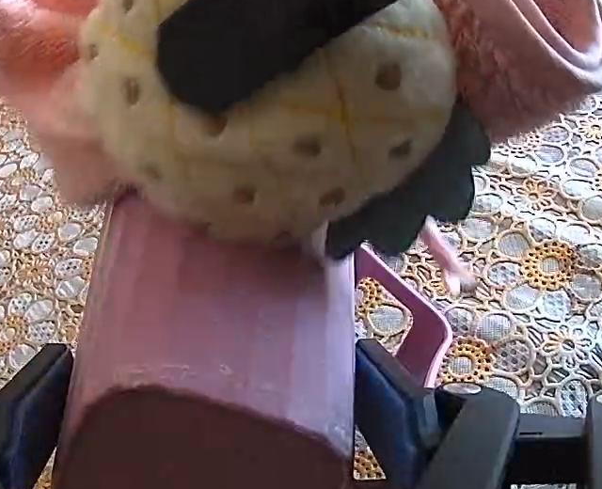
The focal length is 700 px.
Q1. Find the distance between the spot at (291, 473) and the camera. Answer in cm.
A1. around 10.6cm

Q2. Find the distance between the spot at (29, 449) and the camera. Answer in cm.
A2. around 9.9cm

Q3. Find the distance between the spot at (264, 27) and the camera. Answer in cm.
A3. around 9.5cm

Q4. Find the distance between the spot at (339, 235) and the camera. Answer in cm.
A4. around 12.5cm

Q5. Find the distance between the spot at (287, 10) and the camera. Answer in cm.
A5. around 9.2cm

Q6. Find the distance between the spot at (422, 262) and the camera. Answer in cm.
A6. around 23.6cm

